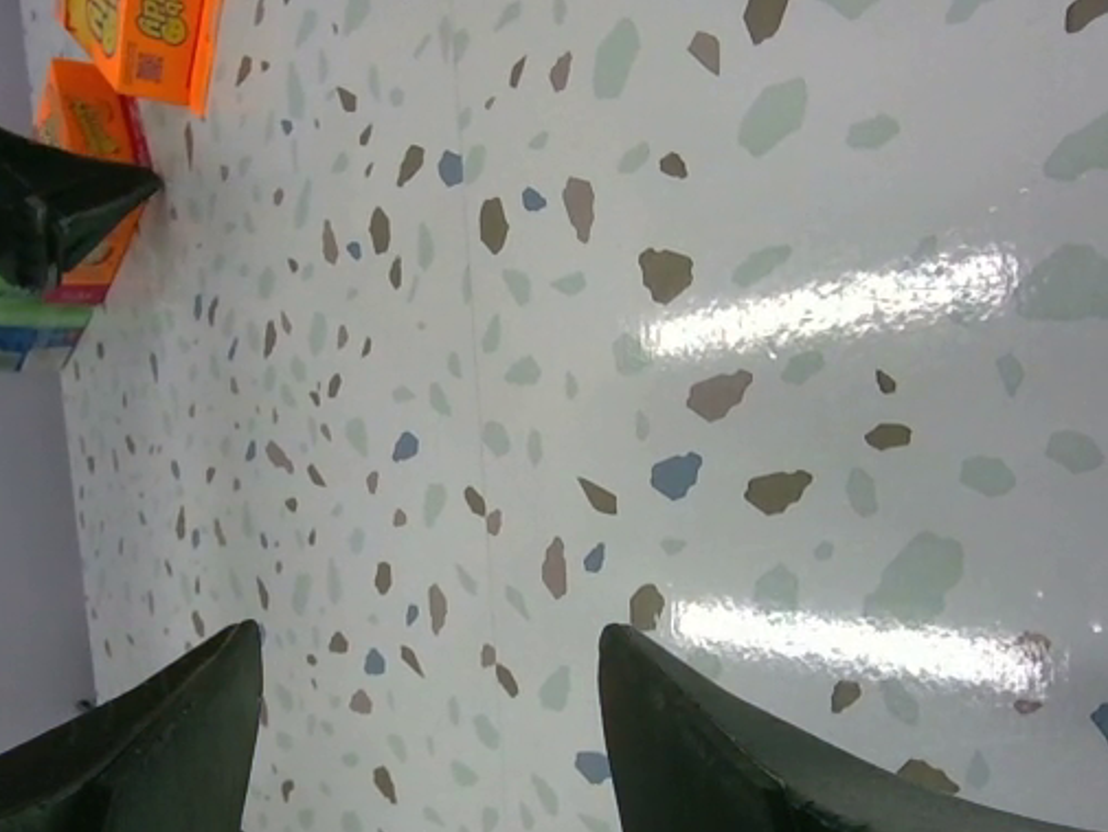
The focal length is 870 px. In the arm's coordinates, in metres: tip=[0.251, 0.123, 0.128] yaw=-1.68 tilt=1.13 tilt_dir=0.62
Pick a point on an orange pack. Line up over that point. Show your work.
Orange pack: at (148, 40)
Where the gripper would land: (810, 570)
Error right in the picture ≈ -0.362 m
Error up in the picture ≈ 0.235 m
Picture right, in the arm's axes = (cos(yaw), sin(yaw)) = (cos(-1.68), sin(-1.68)) = (-0.109, -0.994)
Picture up, in the arm's axes = (-sin(yaw), cos(yaw)) = (0.994, -0.109)
Move = error right × picture right + error up × picture up = -0.362 × (-0.109, -0.994) + 0.235 × (0.994, -0.109) = (0.273, 0.334) m
Target = tip + move = (0.251, 0.123) + (0.273, 0.334) = (0.524, 0.457) m
Length of the move = √(0.273² + 0.334²) = 0.431 m
Lined up before the move (within 0.02 m)? 0.431 ≥ 0.02, so no
